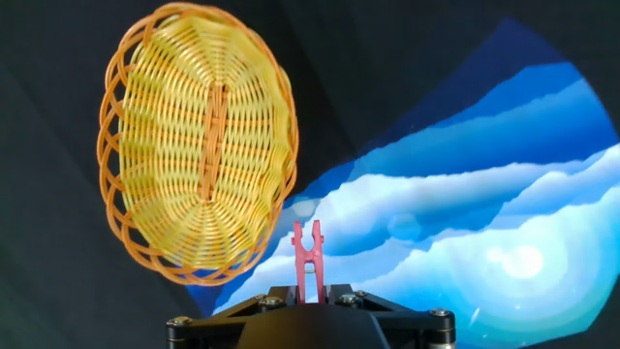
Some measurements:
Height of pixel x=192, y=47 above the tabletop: 1.7 centimetres.
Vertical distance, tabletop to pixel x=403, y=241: 0.0 centimetres.
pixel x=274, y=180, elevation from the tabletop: 2.1 centimetres.
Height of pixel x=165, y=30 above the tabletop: 3.5 centimetres.
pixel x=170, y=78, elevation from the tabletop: 1.6 centimetres.
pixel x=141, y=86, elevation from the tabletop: 2.4 centimetres.
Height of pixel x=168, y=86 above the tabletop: 1.6 centimetres.
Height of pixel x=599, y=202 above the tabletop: 0.0 centimetres.
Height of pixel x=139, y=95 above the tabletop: 2.5 centimetres.
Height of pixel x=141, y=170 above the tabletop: 2.0 centimetres.
